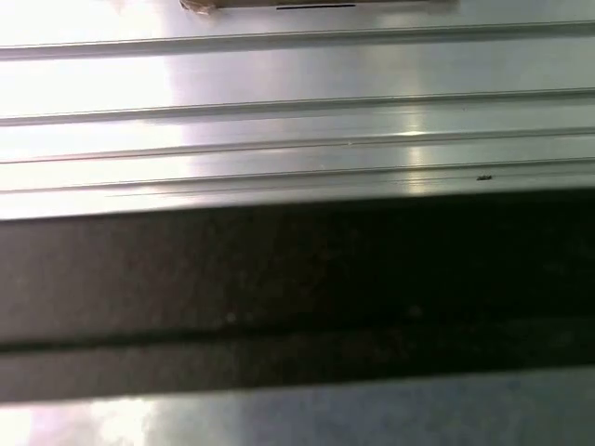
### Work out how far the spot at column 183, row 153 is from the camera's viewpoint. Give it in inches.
That's 8.0 inches.

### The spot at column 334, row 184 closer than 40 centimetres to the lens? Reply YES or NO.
YES.

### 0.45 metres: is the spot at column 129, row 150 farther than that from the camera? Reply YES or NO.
NO.

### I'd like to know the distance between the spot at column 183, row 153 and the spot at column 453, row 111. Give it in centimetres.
Straight line: 15.2 centimetres.

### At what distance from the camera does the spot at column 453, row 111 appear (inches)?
It's about 8.1 inches away.

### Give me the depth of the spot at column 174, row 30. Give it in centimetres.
20.3 centimetres from the camera.

